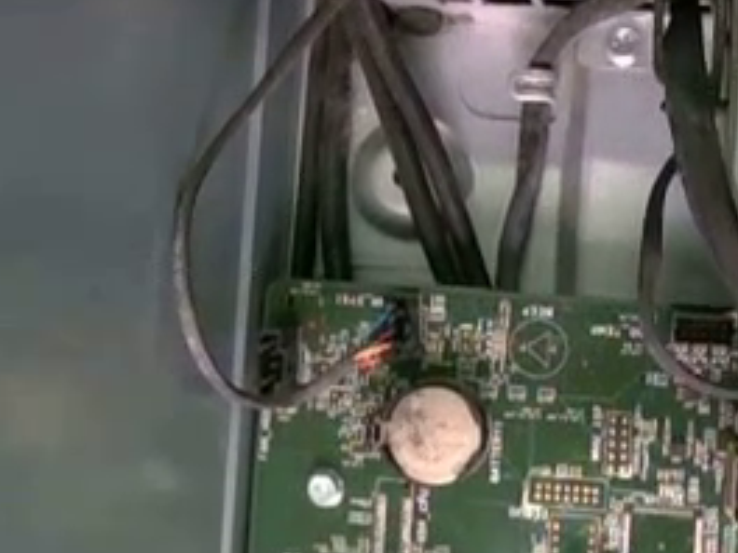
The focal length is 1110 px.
Check: pixel x=621, y=210 nearer than 10 cm to camera?
No
Q: distance between pixel x=202, y=546 and pixel x=448, y=397?
~5.7 cm
How far is pixel x=448, y=397 from where the picture was taken?
~23.2 cm
Measured from the camera, is pixel x=104, y=378 farther than pixel x=202, y=546?
No
Let me know the depth of pixel x=605, y=543.
~23.0 cm
Give an estimate of the distance between pixel x=627, y=202 and pixel x=104, y=378.
~11.6 cm
If you measured straight from pixel x=605, y=543 to pixel x=398, y=4 with a ruler, what would you get?
~12.6 cm
If I'm looking through this camera, how far away is pixel x=627, y=202?
~24.1 cm
